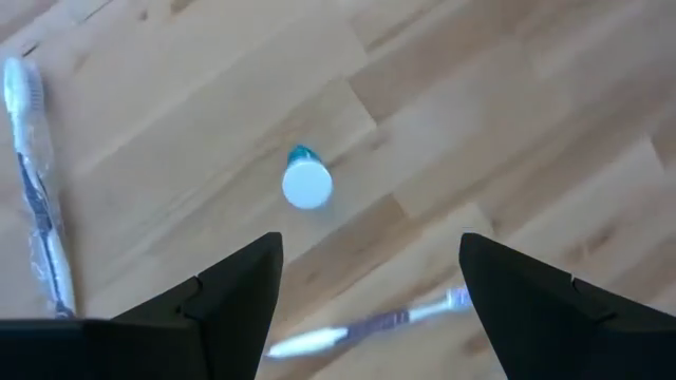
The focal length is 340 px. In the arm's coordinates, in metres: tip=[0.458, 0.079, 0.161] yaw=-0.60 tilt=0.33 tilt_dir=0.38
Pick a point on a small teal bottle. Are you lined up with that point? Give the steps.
Small teal bottle: at (307, 184)
Spot straight below the gripper: (318, 205)
Error right in the image ≈ -0.015 m
Error up in the image ≈ 0.020 m
Image right, in the arm's axes = (cos(yaw), sin(yaw)) = (cos(-0.60), sin(-0.60)) = (0.825, -0.565)
Image up, in the arm's axes = (-sin(yaw), cos(yaw)) = (0.565, 0.825)
Move = error right × image right + error up × image up = -0.015 × (0.825, -0.565) + 0.020 × (0.565, 0.825) = (-0.001, 0.025) m
Target = tip + move = (0.458, 0.079) + (-0.001, 0.025) = (0.457, 0.104) m
Distance to move = √((-0.001)² + 0.025²) = 0.025 m
Lined up (within 0.02 m)? 0.025 ≥ 0.02, so no
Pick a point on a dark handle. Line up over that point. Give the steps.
Dark handle: at (38, 201)
Spot straight below the gripper: (318, 205)
Error right in the image ≈ -0.183 m
Error up in the image ≈ 0.007 m
Image right, in the arm's axes = (cos(yaw), sin(yaw)) = (cos(-0.60), sin(-0.60)) = (0.825, -0.565)
Image up, in the arm's axes = (-sin(yaw), cos(yaw)) = (0.565, 0.825)
Move = error right × image right + error up × image up = -0.183 × (0.825, -0.565) + 0.007 × (0.565, 0.825) = (-0.147, 0.109) m
Target = tip + move = (0.458, 0.079) + (-0.147, 0.109) = (0.311, 0.188) m
Distance to move = √((-0.147)² + 0.109²) = 0.183 m
Lined up already (within 0.02 m)? 0.183 ≥ 0.02, so no
